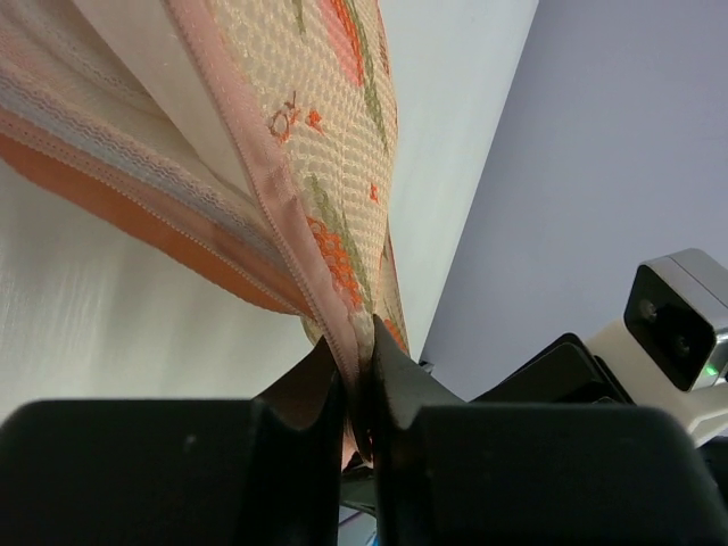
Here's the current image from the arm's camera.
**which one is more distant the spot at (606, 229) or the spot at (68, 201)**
As for the spot at (606, 229) and the spot at (68, 201), the farther away is the spot at (606, 229).

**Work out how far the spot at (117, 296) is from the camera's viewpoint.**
Along the camera's viewing axis, the spot at (117, 296) is 17.0 centimeters out.

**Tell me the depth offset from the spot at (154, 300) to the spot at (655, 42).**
The offset in depth of the spot at (655, 42) relative to the spot at (154, 300) is 46.0 centimeters.

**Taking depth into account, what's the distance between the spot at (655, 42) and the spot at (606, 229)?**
A string stretched from the spot at (655, 42) to the spot at (606, 229) would measure 28.0 centimeters.

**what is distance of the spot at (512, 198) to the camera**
The spot at (512, 198) is at a depth of 72.0 centimeters.

